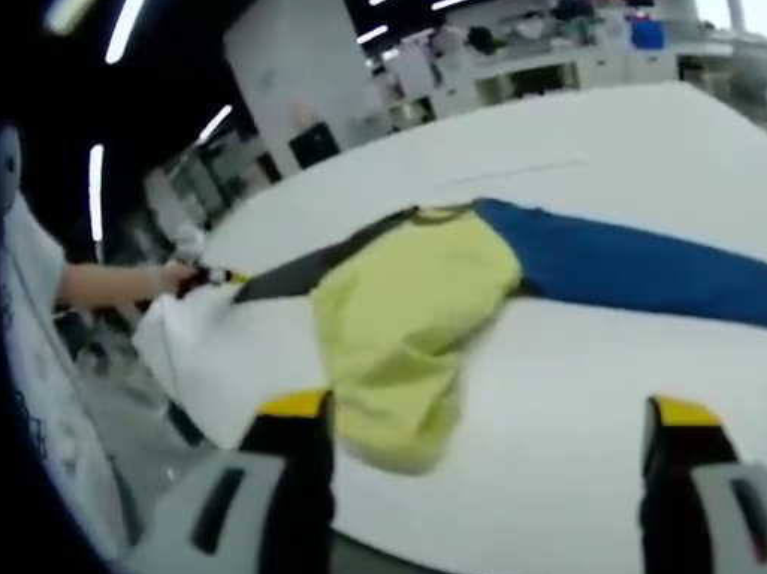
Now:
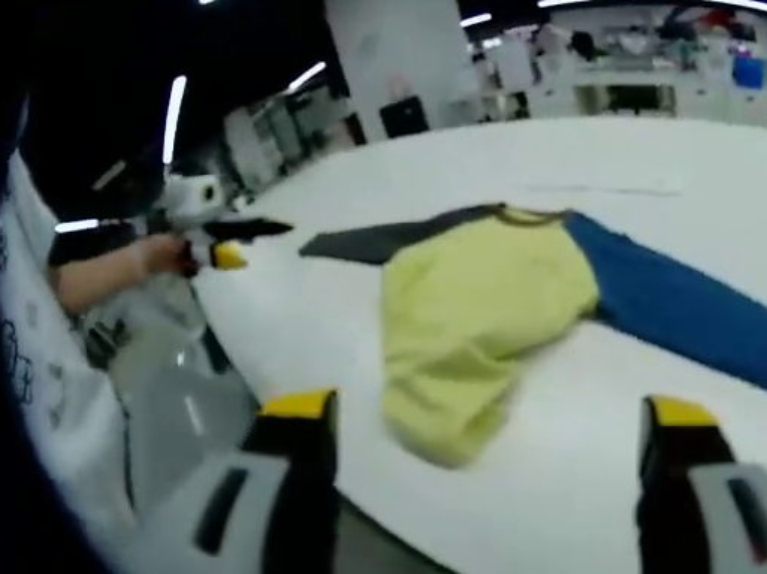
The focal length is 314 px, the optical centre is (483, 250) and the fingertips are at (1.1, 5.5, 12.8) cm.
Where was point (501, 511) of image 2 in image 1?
[478, 504]
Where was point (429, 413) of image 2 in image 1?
[380, 423]
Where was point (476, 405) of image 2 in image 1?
[424, 404]
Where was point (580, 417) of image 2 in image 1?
[532, 392]
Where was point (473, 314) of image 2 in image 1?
[403, 318]
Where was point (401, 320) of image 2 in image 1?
[336, 340]
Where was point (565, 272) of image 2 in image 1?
[486, 257]
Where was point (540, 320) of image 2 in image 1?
[469, 308]
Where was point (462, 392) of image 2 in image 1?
[409, 394]
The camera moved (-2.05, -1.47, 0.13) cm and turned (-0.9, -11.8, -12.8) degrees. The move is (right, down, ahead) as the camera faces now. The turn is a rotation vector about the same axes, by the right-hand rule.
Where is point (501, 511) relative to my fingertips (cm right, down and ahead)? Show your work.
In image 1: (478, 504)
Lens distortion: too large to triangulate
Estimated depth ≈ 17.0 cm
Right of the camera ≈ 1.3 cm
Down from the camera ≈ 19.0 cm
Offset = (right, down, depth) - fingertips = (1.3, 19.0, 17.0) - (1.1, 5.5, 12.8) = (0.2, 13.5, 4.2) cm
Between the fingers? no
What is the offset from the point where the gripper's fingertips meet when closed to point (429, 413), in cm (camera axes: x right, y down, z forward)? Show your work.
In image 1: (380, 423)
Lens distortion: too large to triangulate
Estimated depth ≈ 23.1 cm
Right of the camera ≈ -4.5 cm
Down from the camera ≈ 13.4 cm
Offset = (right, down, depth) - fingertips = (-4.5, 13.4, 23.1) - (1.1, 5.5, 12.8) = (-5.6, 7.9, 10.3) cm
Between the fingers? no
